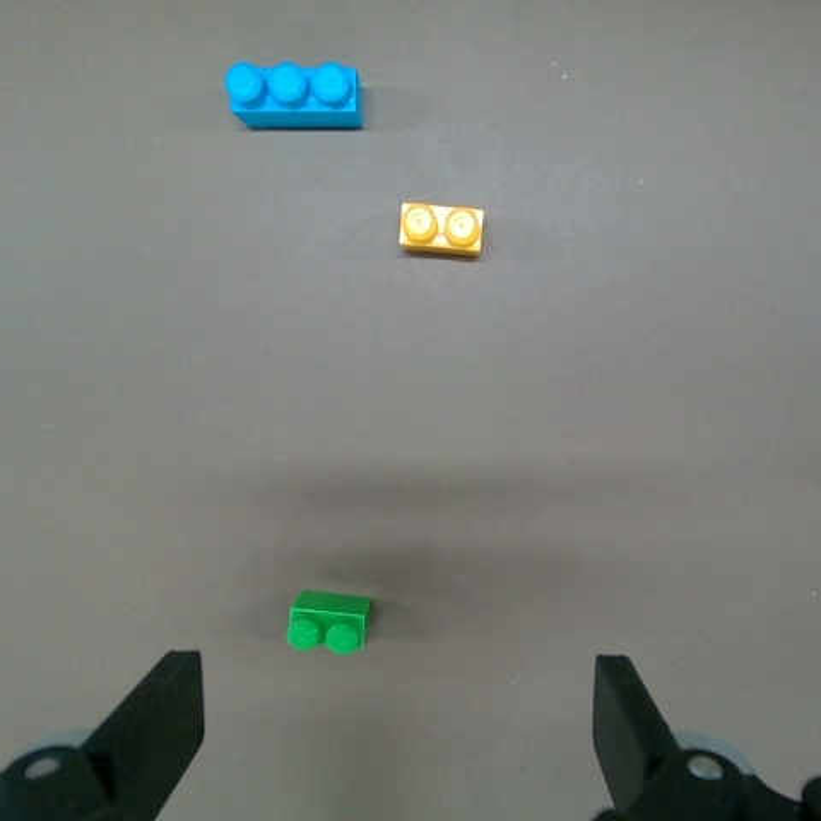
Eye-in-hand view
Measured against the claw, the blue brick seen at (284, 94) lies left.
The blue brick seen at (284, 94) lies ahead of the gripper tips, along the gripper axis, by 33.3 cm.
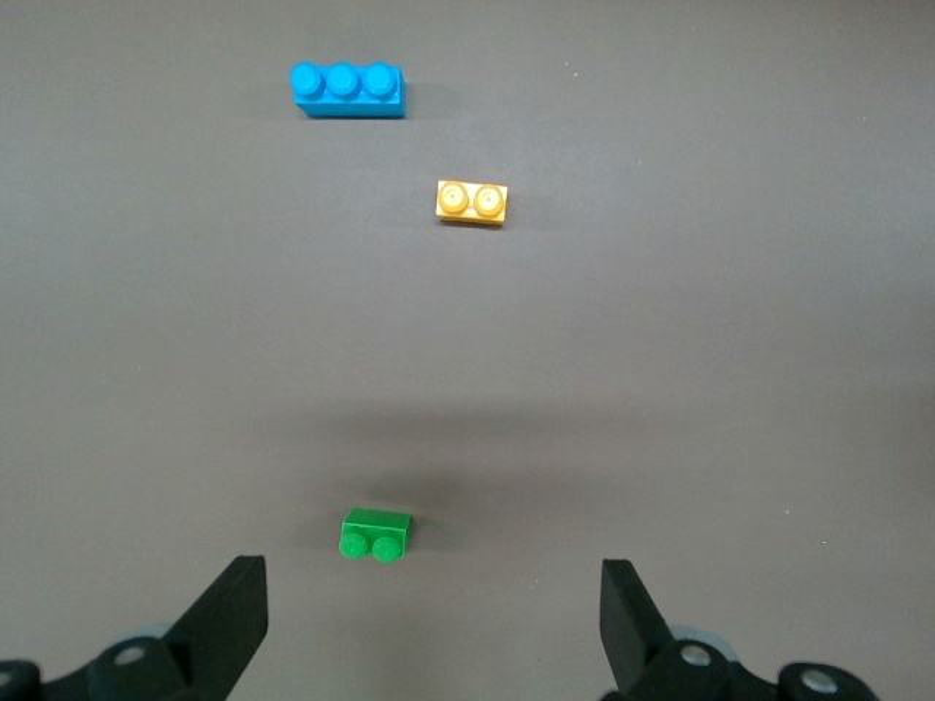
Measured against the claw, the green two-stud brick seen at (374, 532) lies left.
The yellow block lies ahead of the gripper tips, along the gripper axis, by 35.1 cm.
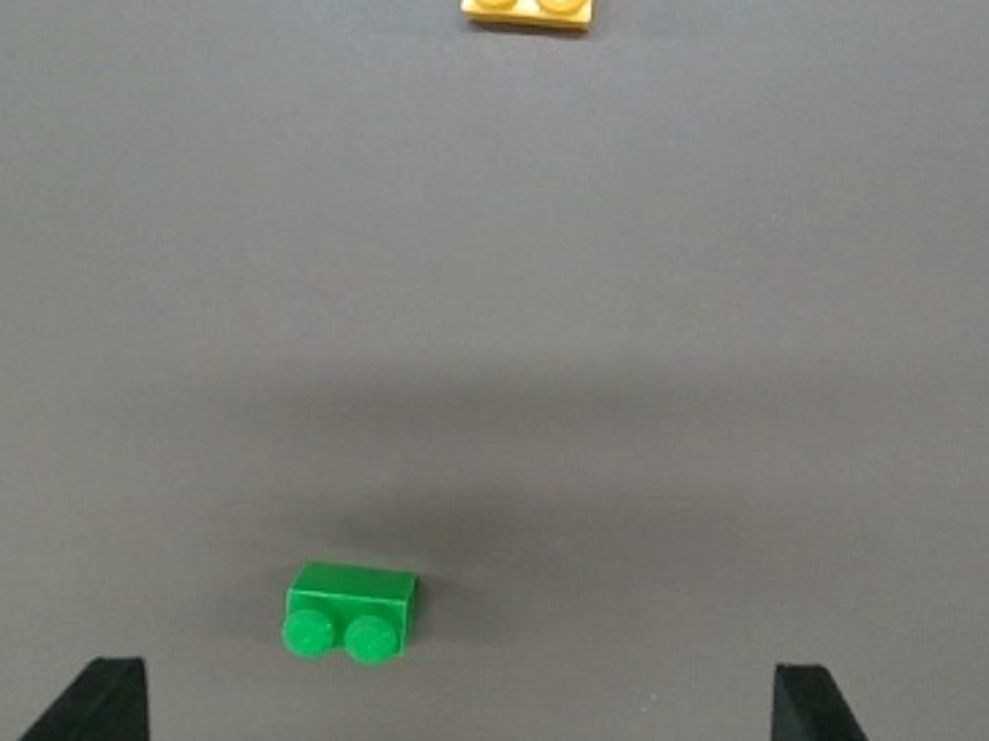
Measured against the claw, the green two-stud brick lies left.
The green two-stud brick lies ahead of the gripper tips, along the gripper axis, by 36.8 cm.
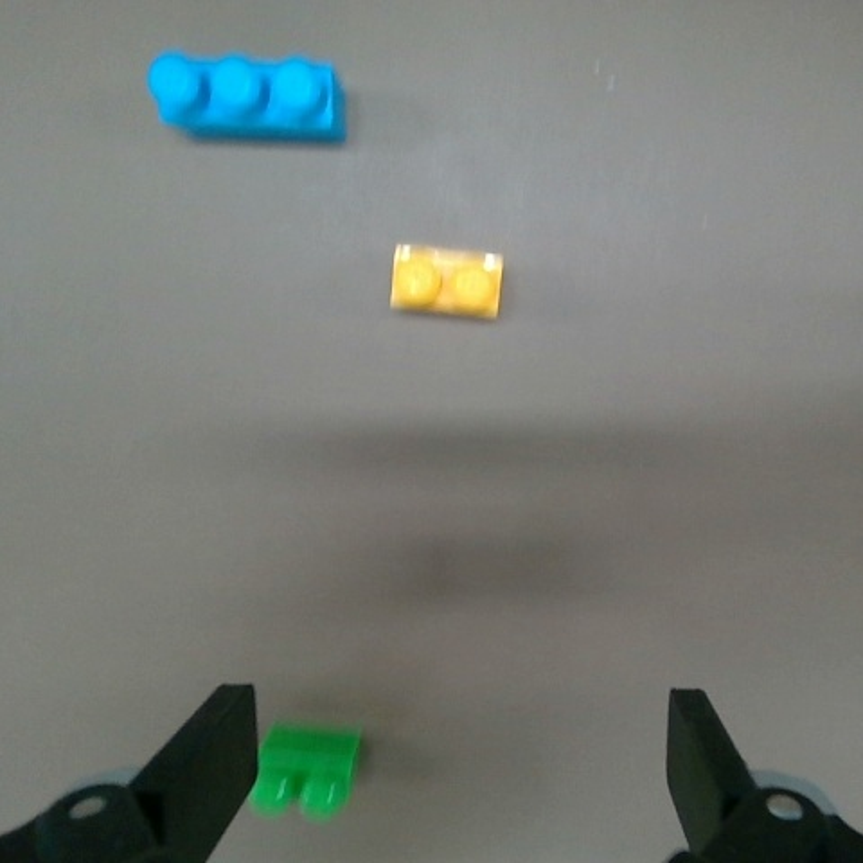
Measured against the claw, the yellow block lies left.
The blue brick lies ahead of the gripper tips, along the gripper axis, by 21.9 cm.
